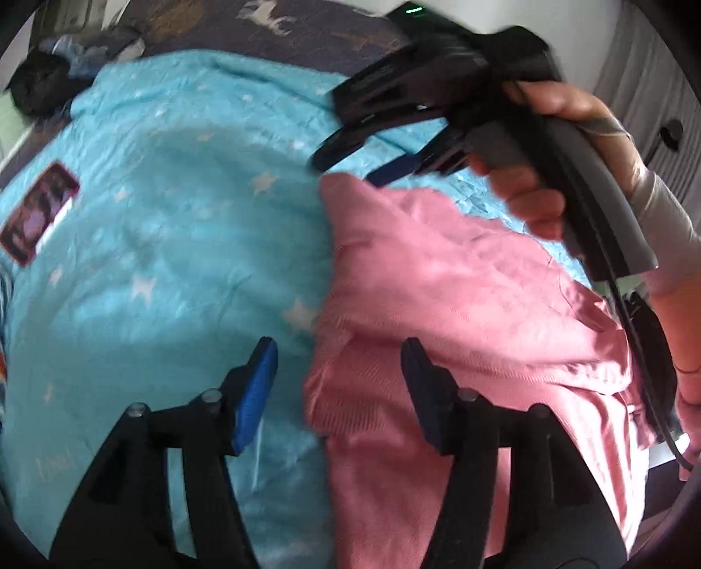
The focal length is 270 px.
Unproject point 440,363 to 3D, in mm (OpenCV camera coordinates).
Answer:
(55, 47, 133)

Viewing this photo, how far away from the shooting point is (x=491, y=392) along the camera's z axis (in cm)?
12.7

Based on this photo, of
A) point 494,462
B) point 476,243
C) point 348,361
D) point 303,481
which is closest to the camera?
point 494,462

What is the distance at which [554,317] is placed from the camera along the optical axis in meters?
0.200

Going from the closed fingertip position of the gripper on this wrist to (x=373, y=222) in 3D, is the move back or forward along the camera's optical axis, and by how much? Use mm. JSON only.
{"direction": "forward", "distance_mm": 48}

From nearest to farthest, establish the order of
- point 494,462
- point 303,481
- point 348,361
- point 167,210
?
point 494,462, point 303,481, point 348,361, point 167,210

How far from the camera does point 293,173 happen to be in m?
0.248

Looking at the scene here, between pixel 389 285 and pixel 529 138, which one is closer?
pixel 529 138

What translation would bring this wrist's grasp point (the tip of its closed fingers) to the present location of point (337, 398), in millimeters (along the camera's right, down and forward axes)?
(0, 21, -17)

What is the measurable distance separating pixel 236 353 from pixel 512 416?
0.399 ft

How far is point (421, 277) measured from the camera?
16.5 cm

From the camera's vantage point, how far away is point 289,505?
0.080 m

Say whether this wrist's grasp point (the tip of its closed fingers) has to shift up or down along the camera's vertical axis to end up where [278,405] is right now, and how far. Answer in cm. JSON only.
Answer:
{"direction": "down", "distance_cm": 2.5}

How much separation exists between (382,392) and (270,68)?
2.549ft

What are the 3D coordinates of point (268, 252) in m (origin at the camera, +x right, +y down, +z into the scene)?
(-0.047, -0.016, 0.174)

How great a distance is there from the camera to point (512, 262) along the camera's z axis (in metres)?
0.249

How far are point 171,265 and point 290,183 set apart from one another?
0.428ft

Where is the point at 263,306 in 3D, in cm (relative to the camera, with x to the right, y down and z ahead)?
(-4.1, 1.6, 14.3)

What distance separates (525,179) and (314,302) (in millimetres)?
131

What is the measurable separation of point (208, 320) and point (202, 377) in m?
0.033

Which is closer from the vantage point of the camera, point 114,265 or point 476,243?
point 114,265

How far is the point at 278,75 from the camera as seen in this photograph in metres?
0.539

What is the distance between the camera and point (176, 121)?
0.413m

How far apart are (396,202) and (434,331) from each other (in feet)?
0.455

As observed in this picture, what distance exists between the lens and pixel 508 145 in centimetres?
10.4

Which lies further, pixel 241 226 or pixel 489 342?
pixel 241 226

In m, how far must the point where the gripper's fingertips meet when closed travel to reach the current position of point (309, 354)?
0.016
